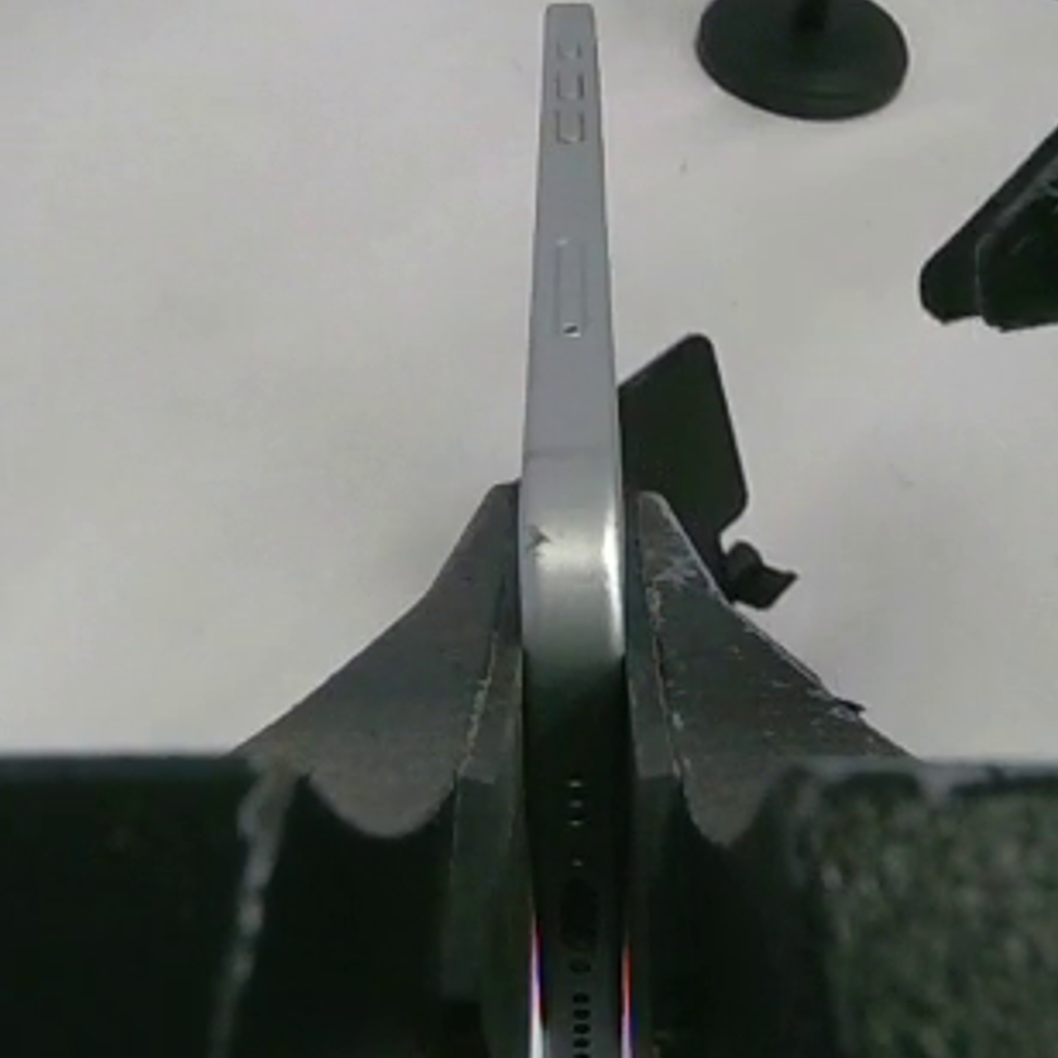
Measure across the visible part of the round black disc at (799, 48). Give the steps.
True size ≈ 10.7 cm
Opposite edges: (703, 26), (904, 72)
Size in pixels = √((904 − 703)² + (72 − 26)²) = 206 px
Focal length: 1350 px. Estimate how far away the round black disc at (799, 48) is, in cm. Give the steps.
Depth = focal length × true size ÷ size in pixels = 1350 × 10.7 ÷ 206 = 70.1 cm
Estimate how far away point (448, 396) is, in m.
0.537
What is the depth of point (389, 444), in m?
0.517
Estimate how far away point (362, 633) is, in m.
0.461
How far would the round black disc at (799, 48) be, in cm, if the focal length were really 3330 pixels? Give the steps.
Depth = focal length × true size ÷ size in pixels = 3330 × 10.7 ÷ 206 = 173.0 cm
